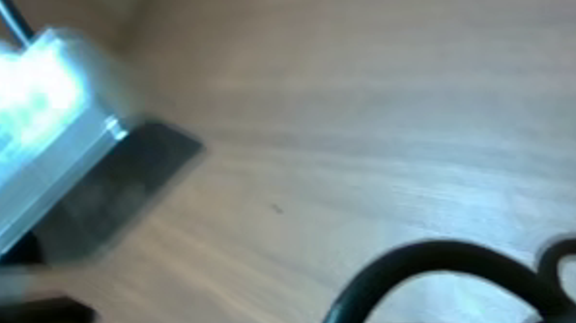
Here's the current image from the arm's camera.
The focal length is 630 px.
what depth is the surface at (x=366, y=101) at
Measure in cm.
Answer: Approx. 47.2cm.
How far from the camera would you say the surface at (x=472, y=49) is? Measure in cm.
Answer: Approx. 41.5cm.
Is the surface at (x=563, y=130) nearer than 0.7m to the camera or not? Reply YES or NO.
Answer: YES.
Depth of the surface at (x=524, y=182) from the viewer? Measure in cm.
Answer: Approx. 34.5cm.
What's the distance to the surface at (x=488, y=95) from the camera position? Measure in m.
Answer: Approx. 0.389m.
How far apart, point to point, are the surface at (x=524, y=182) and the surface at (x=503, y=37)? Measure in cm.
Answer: Approx. 10.7cm.
